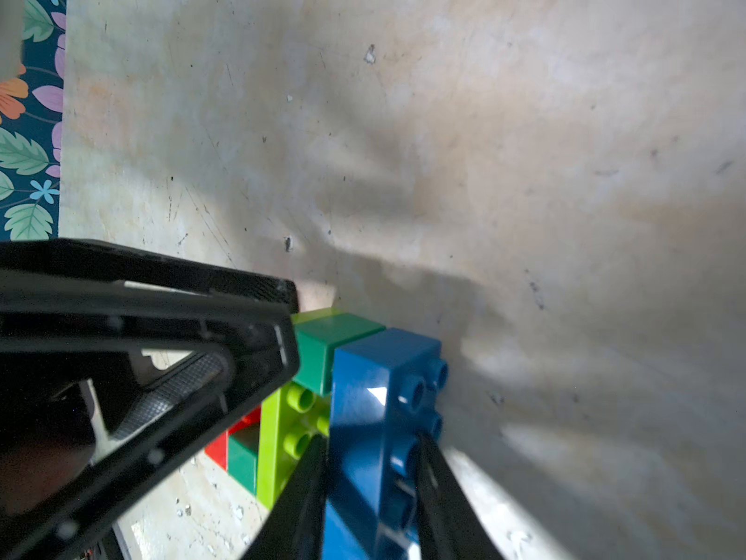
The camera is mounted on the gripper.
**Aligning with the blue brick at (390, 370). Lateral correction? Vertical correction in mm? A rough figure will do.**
6 millimeters right, 33 millimeters up

